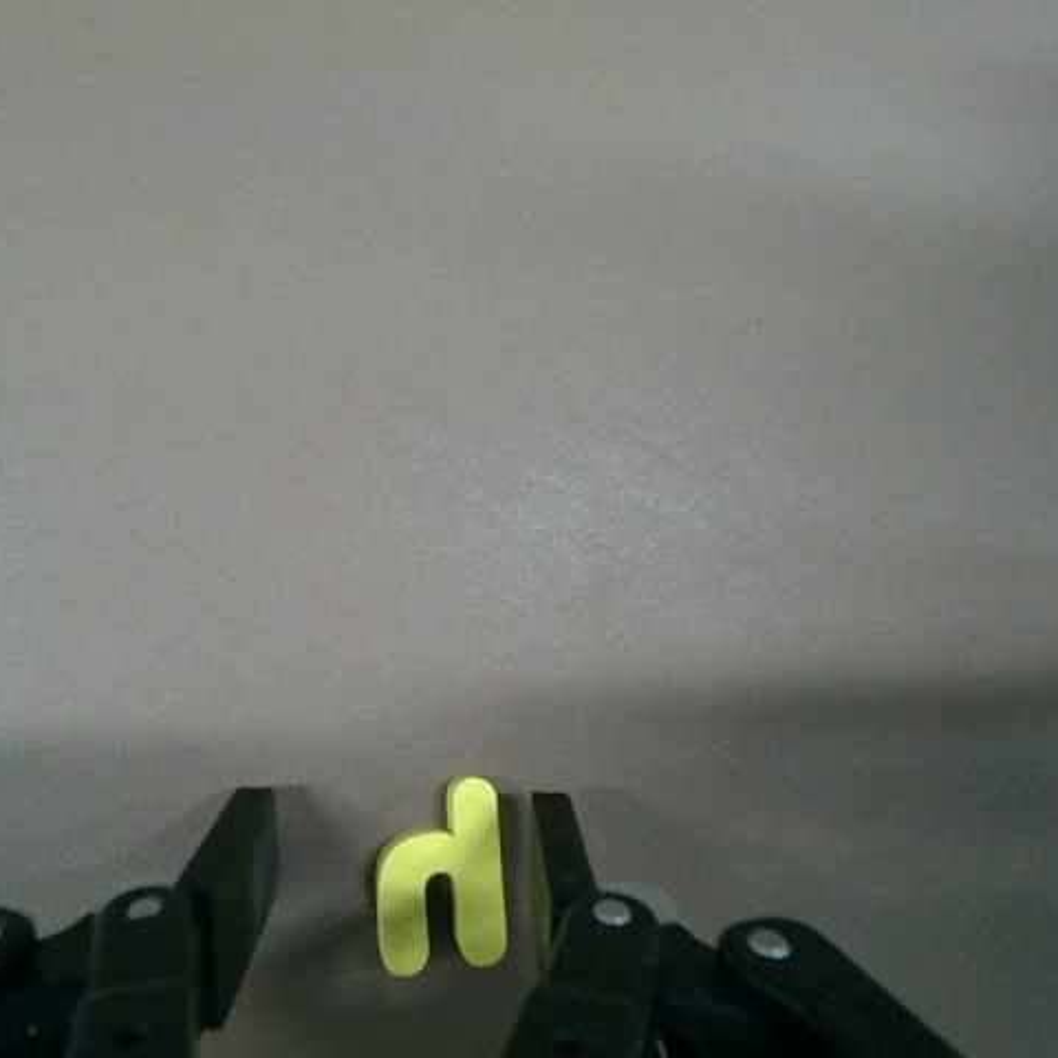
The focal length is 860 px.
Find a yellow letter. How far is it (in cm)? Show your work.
Location: (463, 849)
Endpoints: (377, 882), (500, 871)
Apparent size = √((500 - 377)² + (882 - 871)²) = 123 px
Actual size ≈ 2.2 cm
Distance from the camera = focal length × actual size / apparent size = 860 × 2.2 / 123 = 15.4 cm
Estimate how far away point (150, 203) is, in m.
0.171
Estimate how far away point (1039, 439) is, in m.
0.194
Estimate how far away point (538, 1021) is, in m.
0.087
